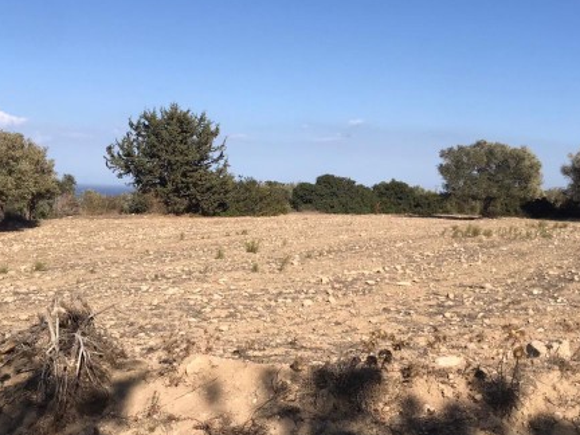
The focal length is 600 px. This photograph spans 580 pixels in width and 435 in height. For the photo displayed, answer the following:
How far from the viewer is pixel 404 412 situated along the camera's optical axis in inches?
183

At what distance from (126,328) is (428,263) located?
703 cm

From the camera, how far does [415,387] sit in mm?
4846

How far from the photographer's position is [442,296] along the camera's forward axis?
8.67m

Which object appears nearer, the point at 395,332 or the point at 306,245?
the point at 395,332

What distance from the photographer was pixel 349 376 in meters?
4.87

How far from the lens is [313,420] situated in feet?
15.2

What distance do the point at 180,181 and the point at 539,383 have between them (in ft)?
92.2

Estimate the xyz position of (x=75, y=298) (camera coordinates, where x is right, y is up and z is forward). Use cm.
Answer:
(-192, -73, 550)

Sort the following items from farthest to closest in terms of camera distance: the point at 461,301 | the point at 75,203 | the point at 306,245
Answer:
the point at 75,203
the point at 306,245
the point at 461,301

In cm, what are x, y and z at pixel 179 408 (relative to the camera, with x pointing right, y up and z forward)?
(-88, -153, 488)

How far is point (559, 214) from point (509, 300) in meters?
30.3

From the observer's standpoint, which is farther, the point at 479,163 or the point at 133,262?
the point at 479,163

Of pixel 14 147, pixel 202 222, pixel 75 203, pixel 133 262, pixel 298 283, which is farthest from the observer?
pixel 75 203

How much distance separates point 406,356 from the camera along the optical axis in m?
5.50

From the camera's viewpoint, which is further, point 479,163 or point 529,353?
point 479,163

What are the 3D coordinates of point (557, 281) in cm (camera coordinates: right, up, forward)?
(447, -107, 983)

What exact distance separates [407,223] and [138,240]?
43.4 feet

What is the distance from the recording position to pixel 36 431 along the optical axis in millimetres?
4692

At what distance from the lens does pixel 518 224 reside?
25.2 m

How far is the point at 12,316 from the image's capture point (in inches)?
298

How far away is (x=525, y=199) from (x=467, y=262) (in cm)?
2358

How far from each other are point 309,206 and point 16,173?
71.2ft
